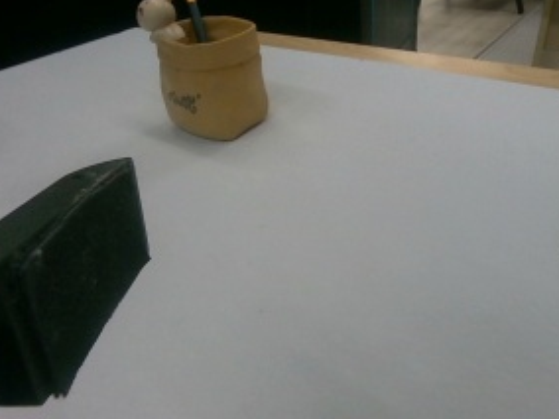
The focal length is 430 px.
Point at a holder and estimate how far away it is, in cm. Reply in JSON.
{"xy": [207, 75], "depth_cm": 30.2}
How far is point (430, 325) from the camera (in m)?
0.185
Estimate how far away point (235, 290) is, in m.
0.210
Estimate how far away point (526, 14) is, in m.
2.949
